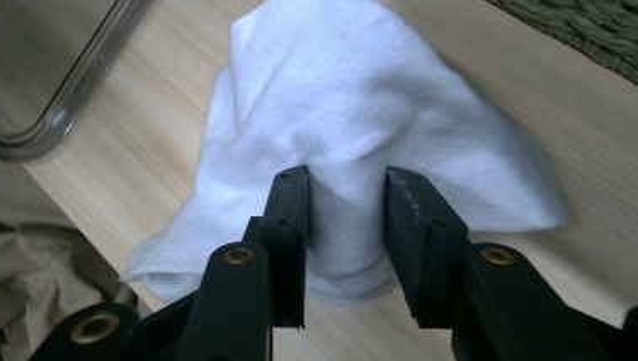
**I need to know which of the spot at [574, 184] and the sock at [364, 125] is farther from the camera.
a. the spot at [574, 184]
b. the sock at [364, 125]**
a

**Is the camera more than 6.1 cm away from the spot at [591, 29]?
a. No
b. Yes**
b

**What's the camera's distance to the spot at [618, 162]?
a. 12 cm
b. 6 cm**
a

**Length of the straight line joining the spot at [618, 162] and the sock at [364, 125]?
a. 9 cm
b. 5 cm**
a

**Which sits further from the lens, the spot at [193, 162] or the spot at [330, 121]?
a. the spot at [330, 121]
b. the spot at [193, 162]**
b

